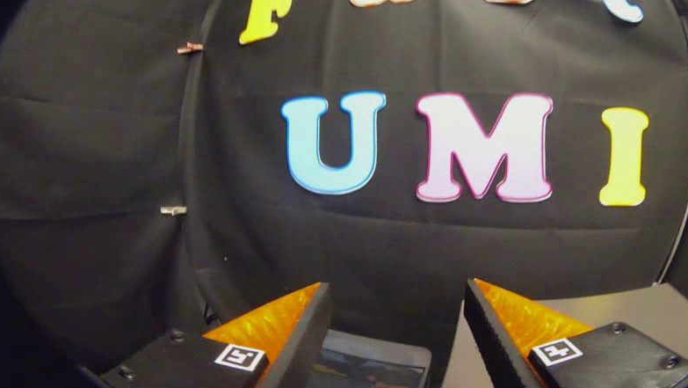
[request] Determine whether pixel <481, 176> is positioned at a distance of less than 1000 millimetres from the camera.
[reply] Yes.
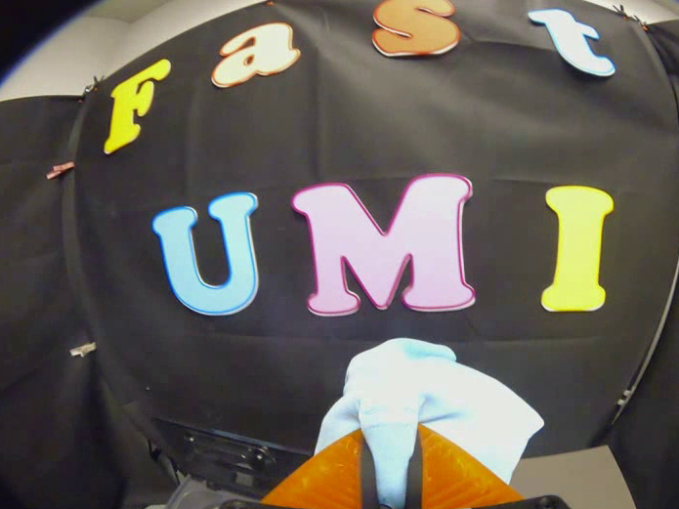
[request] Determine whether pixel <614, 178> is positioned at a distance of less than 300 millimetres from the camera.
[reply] No.
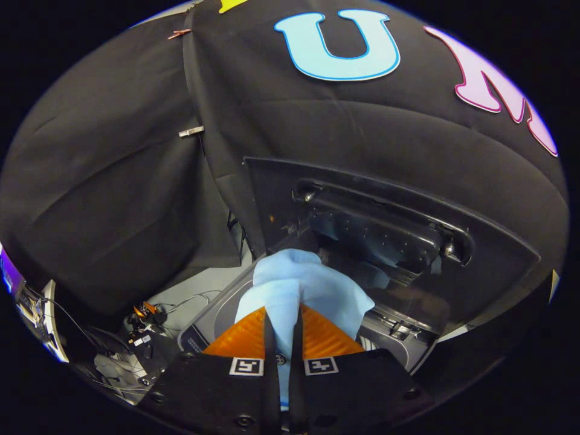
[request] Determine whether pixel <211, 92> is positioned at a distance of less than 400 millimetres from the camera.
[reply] No.
